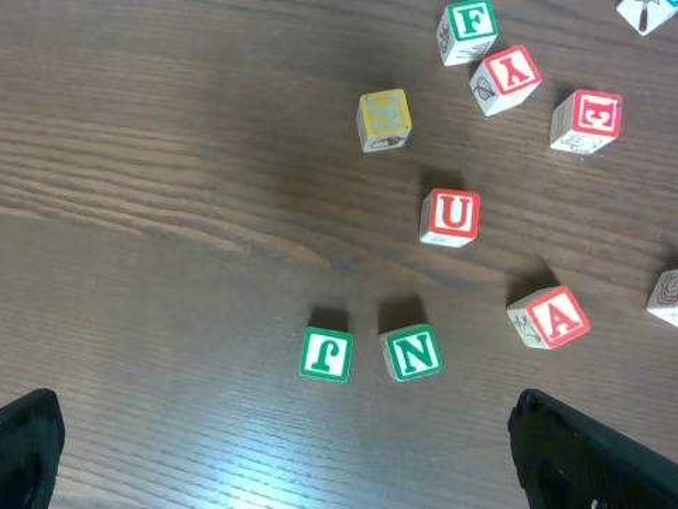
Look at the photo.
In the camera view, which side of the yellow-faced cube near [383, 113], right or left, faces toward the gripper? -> left
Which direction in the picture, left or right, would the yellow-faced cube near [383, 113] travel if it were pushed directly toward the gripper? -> left
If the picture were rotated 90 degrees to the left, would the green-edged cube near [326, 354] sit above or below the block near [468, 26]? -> below
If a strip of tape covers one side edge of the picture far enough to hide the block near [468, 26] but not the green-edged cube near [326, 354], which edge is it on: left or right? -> right
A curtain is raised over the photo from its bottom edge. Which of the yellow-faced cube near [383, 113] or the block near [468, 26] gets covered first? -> the yellow-faced cube
